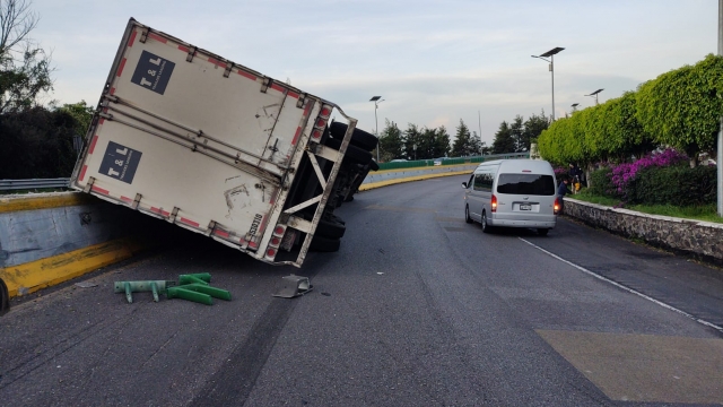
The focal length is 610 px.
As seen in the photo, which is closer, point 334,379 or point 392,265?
point 334,379

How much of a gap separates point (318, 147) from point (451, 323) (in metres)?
3.59

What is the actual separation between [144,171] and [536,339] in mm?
6036

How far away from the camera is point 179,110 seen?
358 inches

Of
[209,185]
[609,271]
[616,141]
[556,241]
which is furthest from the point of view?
[616,141]

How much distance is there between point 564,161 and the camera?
95.9 feet

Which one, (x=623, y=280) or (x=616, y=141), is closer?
(x=623, y=280)

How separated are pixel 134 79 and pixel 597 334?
7260mm

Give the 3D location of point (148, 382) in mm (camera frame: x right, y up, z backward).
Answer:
(-1695, -1425, -4844)

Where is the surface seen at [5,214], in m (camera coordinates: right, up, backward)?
(-4.39, -0.13, -7.49)

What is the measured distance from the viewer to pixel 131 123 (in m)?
9.09

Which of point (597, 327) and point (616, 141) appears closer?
point (597, 327)

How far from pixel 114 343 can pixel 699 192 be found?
13.9 metres

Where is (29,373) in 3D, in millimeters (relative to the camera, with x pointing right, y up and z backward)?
(-2699, -1384, -4953)

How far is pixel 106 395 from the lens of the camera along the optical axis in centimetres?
457

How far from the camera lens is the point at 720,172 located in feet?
42.5

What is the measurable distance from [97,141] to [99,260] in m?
1.82

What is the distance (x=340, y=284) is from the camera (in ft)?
30.0

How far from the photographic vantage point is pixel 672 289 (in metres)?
9.28

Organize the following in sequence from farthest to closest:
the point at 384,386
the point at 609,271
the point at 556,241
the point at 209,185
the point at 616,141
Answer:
the point at 616,141, the point at 556,241, the point at 609,271, the point at 209,185, the point at 384,386

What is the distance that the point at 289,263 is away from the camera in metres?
9.59

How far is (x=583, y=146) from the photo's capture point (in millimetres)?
24719

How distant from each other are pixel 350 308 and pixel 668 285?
213 inches
